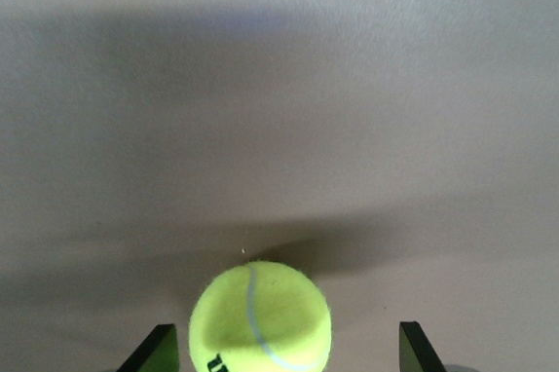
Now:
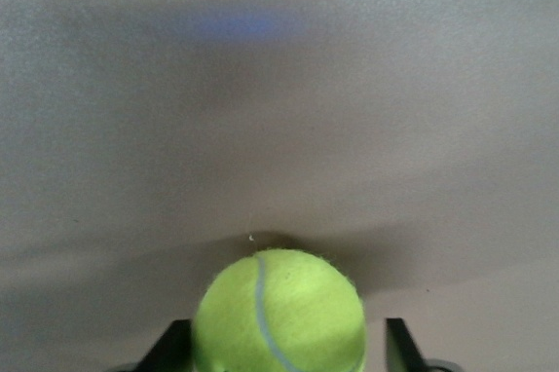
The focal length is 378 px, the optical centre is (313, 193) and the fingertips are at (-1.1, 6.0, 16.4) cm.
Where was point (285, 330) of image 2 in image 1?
[269, 324]
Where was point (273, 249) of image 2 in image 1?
[262, 261]
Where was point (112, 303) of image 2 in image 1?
[113, 288]
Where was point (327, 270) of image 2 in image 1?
[304, 281]
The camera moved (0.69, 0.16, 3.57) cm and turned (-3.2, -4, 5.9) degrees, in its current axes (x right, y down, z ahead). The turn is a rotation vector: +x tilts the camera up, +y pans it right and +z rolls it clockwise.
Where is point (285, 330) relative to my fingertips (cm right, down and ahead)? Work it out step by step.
In image 1: (269, 324)
Lens distortion: small
Corrected for the turn = (269, 324) rotated by (3.2, 4, -5.9) degrees = (308, 303)
Disparity in y = 303 - 330 = -27 px
Pixels from centre = 303 - 193 = 110 px
Depth = (focal length * move down - pixels from centre * move ahead) / disparity = (378 * 0.16 - 110 * 3.57) / (-27) = (60.48 - 392.7) / (-27) = -332.22 / (-27) = 12.3 cm
Right of the camera = (x - centre x) * depth / focal length = (285 - 313) * 12.3 / 378 = -0.9 cm
Down from the camera = (y - centre y) * depth / focal length = (330 - 193) * 12.3 / 378 = 4.5 cm
From the fingertips = (right, down, depth) - fingertips = (-0.9, 4.5, 12.3) - (-1.1, 6.0, 16.4) = (0.2, -1.5, -4.1) cm
Would the fingertips close on that exact spot? no
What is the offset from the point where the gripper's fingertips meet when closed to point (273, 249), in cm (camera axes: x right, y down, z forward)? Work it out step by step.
In image 1: (262, 261)
Lens distortion: small
Corrected for the turn = (262, 261) rotated by (3.2, 4, -5.9) degrees = (295, 243)
Disparity in x = 295 - 273 = 22 px
Pixels from centre = 295 - 313 = -18 px
Depth = (focal length * move right - pixels from centre * move ahead) / disparity = (378 * 0.69 - (-18) * 3.57) / 22 = (260.82 - (-64.26)) / 22 = 325.08 / 22 = 14.8 cm
Right of the camera = (x - centre x) * depth / focal length = (273 - 313) * 14.8 / 378 = -1.6 cm
Down from the camera = (y - centre y) * depth / focal length = (249 - 193) * 14.8 / 378 = 2.2 cm
From the fingertips = (right, down, depth) - fingertips = (-1.6, 2.2, 14.8) - (-1.1, 6.0, 16.4) = (-0.5, -3.8, -1.6) cm
Would the fingertips close on that exact spot? no
